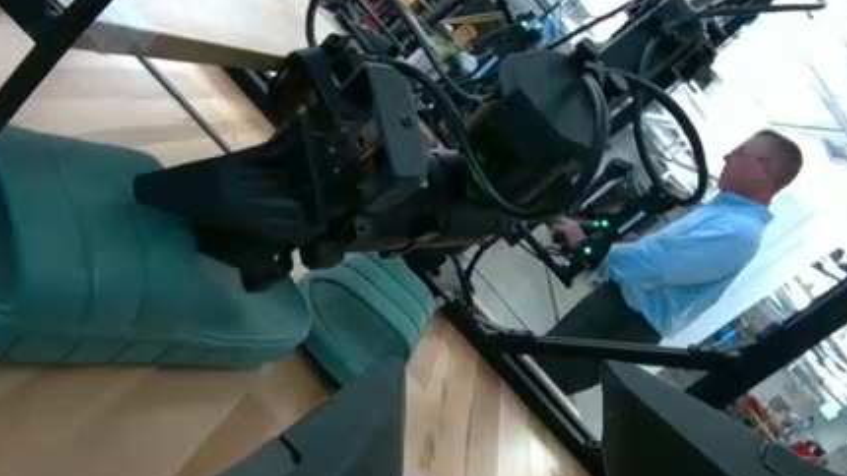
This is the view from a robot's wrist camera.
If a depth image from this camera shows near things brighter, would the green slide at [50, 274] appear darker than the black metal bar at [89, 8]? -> yes
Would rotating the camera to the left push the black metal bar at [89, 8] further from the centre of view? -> no
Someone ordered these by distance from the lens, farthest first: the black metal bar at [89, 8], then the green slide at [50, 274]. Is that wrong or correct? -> wrong
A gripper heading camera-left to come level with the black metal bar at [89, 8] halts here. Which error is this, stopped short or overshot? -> stopped short
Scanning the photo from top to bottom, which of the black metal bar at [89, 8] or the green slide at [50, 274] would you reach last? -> the green slide
